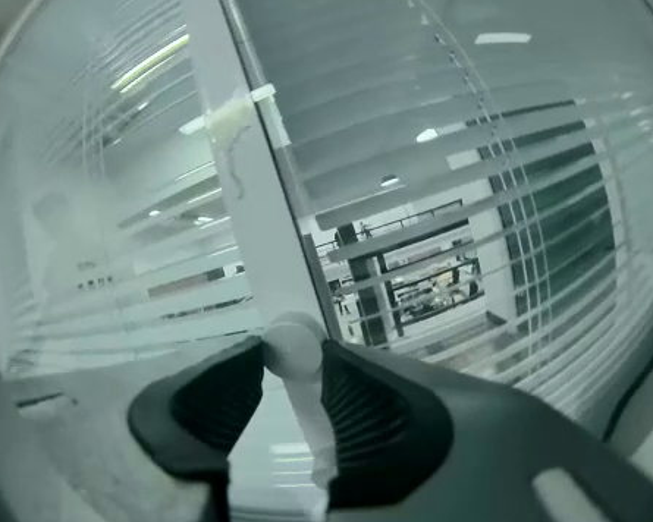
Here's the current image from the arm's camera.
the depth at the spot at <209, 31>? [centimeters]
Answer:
9.8 cm
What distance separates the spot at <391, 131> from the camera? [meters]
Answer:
0.126 m
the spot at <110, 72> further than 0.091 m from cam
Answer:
yes
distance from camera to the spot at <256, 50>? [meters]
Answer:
0.115 m
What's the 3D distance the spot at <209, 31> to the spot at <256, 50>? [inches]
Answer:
1.7 in
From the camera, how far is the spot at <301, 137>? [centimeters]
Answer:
12.6 cm
